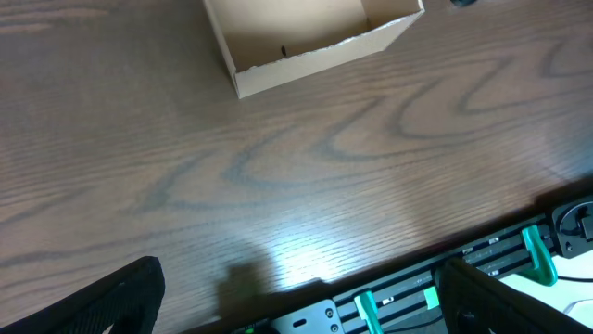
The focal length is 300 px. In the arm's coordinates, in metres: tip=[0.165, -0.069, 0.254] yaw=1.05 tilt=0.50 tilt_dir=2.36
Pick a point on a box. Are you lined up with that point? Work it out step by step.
Box: at (287, 38)
Where the gripper would land: (264, 202)
Gap right in the picture ≈ 0.024 m
Gap up in the picture ≈ 0.198 m
Picture right, in the arm's axes = (cos(yaw), sin(yaw)) = (cos(1.05), sin(1.05)) = (0.498, 0.867)
Picture up, in the arm's axes = (-sin(yaw), cos(yaw)) = (-0.867, 0.498)
Move = gap right × picture right + gap up × picture up = 0.024 × (0.498, 0.867) + 0.198 × (-0.867, 0.498) = (-0.160, 0.119) m
Goal = tip + move = (0.165, -0.069) + (-0.160, 0.119) = (0.005, 0.050) m
Distance to move = √((-0.160)² + 0.119²) = 0.199 m
Lined up (within 0.02 m)? 0.199 ≥ 0.02, so no
